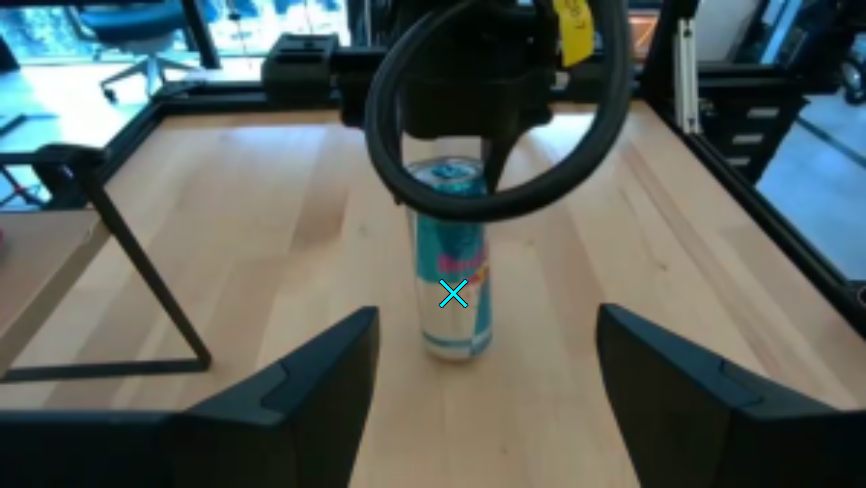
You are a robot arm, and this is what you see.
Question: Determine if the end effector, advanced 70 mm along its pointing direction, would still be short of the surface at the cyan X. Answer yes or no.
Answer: yes

